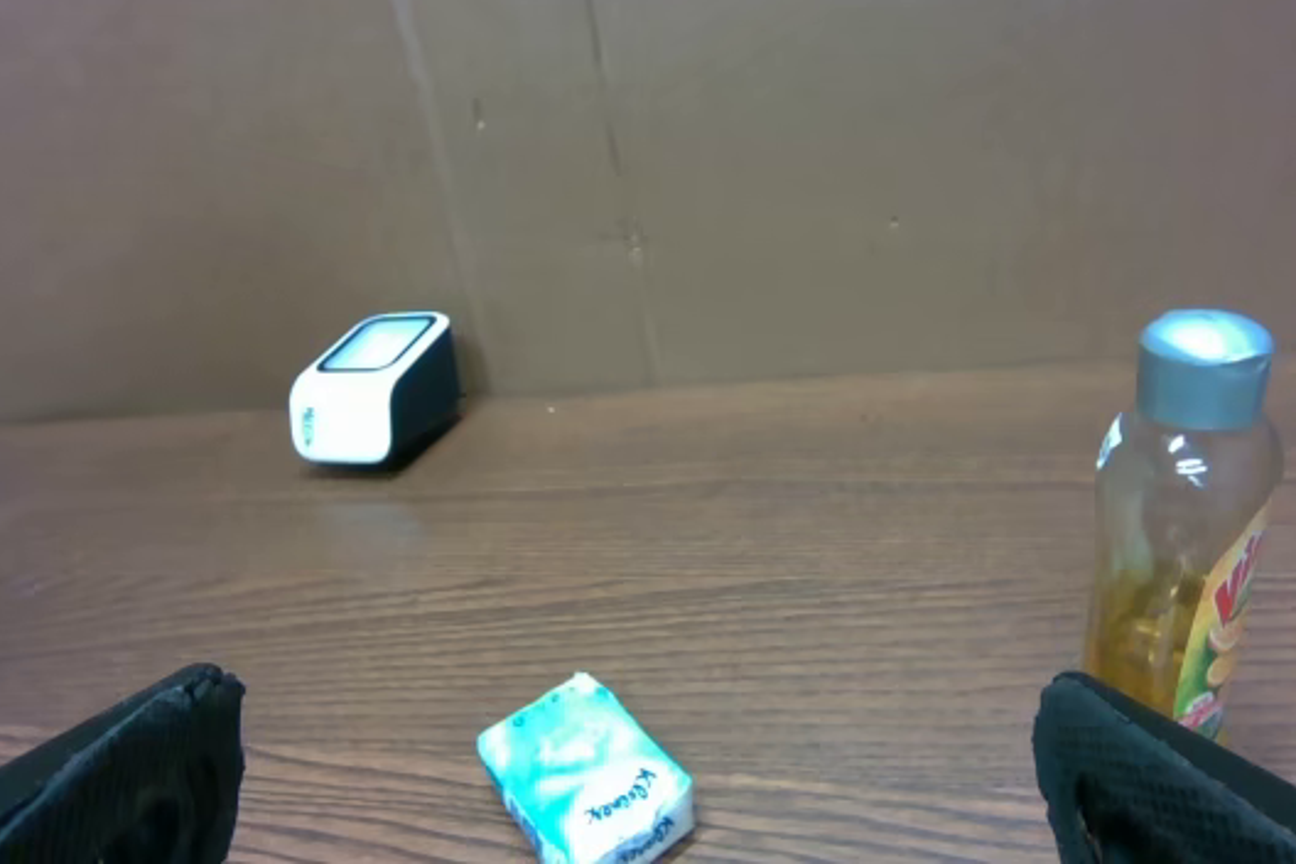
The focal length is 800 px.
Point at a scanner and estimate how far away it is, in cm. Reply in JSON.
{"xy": [371, 389], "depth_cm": 55.4}
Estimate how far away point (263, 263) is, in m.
0.694
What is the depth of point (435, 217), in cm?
63.4
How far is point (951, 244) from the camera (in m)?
0.557
